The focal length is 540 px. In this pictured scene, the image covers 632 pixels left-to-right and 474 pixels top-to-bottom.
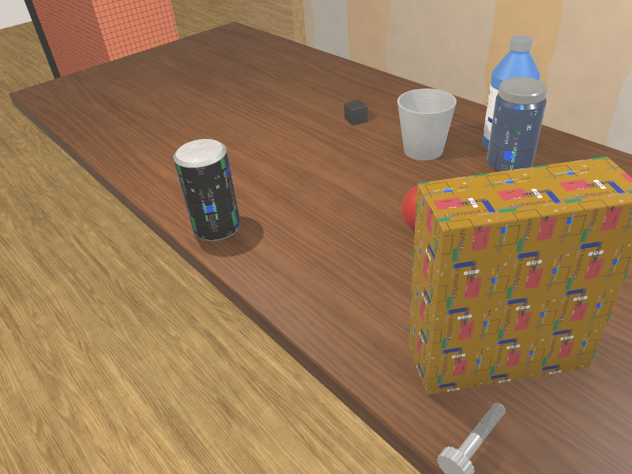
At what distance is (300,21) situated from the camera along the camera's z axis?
179.0 cm

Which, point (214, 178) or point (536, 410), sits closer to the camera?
point (536, 410)

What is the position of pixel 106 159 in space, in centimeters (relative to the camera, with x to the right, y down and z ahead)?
(-35.7, -13.1, 91.4)

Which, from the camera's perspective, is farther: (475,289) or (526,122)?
(526,122)

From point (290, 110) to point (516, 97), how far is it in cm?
43.6

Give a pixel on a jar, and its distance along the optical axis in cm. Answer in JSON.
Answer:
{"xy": [517, 123], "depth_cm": 73.9}

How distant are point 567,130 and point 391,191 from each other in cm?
58.8

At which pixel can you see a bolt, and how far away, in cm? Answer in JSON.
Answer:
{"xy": [470, 445], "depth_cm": 45.0}

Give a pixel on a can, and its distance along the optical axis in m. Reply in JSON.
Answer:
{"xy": [208, 189], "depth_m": 0.665}

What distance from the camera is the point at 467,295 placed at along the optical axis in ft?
1.42

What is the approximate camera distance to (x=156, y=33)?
1.96 m

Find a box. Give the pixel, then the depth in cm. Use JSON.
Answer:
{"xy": [517, 271], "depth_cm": 42.5}

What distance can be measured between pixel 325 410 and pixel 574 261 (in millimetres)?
1018

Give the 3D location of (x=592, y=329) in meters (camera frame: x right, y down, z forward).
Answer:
(0.251, 0.084, 0.487)

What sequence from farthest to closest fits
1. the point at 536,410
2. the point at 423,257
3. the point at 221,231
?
1. the point at 221,231
2. the point at 536,410
3. the point at 423,257

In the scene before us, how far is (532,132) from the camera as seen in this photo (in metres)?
0.75

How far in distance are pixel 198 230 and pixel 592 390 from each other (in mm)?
488

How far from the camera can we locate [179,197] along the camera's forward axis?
0.81 metres

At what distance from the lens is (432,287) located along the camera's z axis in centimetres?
43.9

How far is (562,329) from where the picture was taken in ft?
1.57

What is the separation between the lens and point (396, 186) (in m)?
0.79
